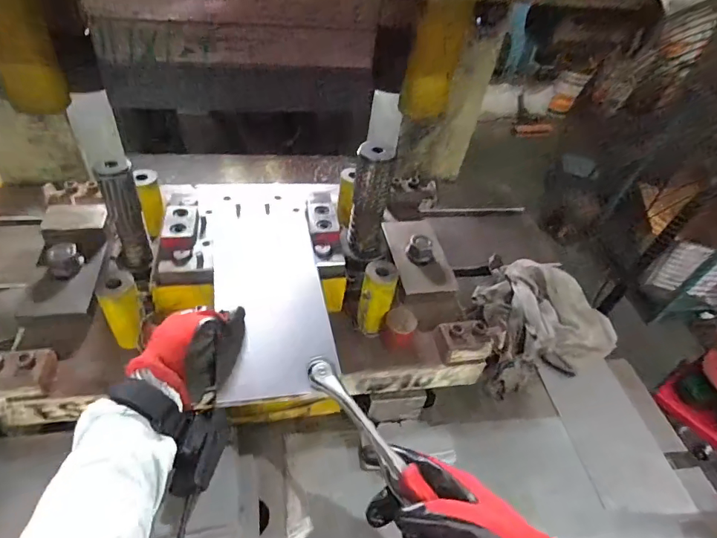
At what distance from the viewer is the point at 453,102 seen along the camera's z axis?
964 millimetres

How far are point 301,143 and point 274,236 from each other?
1710 millimetres

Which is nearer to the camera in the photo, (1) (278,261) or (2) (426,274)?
(1) (278,261)

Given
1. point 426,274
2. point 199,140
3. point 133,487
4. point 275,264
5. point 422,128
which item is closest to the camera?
point 133,487

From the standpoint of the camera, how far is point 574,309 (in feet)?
2.65

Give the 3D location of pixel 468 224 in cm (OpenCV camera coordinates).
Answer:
(22.9, -9.2, 94.8)

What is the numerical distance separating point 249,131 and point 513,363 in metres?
1.78

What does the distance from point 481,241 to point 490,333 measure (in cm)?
39.3

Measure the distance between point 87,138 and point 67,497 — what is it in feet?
2.94

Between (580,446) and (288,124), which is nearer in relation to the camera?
(580,446)

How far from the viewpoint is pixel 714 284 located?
229.4cm

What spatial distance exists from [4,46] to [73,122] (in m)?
0.72

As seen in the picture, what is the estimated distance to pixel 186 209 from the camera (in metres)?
0.57

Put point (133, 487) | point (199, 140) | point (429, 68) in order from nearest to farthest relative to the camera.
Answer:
point (133, 487) < point (429, 68) < point (199, 140)

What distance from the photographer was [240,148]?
2141 mm

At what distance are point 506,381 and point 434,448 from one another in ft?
0.58

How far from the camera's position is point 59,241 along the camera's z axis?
0.58 metres

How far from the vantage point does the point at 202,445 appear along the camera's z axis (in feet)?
1.19

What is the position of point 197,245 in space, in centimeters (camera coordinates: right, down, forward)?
(-19.9, -2.9, 54.2)

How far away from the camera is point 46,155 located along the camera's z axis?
90.4 cm

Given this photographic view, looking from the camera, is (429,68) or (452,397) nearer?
(429,68)

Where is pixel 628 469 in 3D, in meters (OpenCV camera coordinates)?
(0.384, 0.285, 0.655)

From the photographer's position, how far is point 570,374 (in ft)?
2.41
